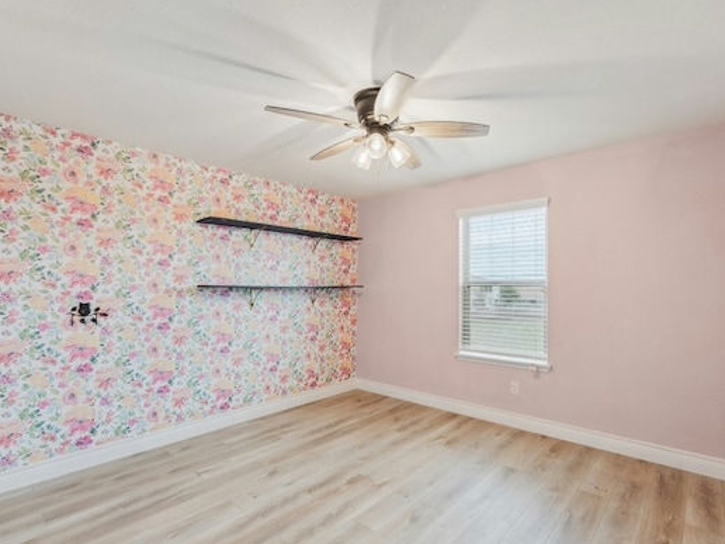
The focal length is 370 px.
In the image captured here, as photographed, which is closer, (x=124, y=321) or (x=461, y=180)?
(x=124, y=321)

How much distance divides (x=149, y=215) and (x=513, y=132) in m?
3.02

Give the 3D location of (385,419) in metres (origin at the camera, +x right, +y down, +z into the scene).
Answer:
(0.25, 1.48, 3.72)

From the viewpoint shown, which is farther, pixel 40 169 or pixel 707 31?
pixel 40 169

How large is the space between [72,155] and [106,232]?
589mm

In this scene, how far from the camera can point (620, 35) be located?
1.62 m

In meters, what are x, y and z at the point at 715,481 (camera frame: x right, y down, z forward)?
(2.41, 1.43, 2.32)

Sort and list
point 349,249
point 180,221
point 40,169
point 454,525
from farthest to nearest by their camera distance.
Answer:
point 349,249, point 180,221, point 40,169, point 454,525

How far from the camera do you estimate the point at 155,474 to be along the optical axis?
9.15 feet

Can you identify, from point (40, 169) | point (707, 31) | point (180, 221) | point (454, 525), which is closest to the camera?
point (707, 31)

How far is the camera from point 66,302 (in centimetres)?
291

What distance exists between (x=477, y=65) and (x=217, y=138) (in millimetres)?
2038

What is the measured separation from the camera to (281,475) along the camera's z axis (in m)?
2.68

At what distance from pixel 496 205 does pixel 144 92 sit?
2920mm

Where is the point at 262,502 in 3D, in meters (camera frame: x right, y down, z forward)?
(-0.61, 1.43, 2.35)

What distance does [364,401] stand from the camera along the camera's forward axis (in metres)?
4.33

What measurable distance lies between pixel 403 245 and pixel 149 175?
102 inches

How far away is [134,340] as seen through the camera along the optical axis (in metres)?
3.20

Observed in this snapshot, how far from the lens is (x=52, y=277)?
286cm

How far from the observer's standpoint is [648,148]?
2.71 metres

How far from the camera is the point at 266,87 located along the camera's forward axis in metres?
2.22

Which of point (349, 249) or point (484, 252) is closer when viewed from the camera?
point (484, 252)

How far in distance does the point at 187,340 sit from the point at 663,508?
3.75m
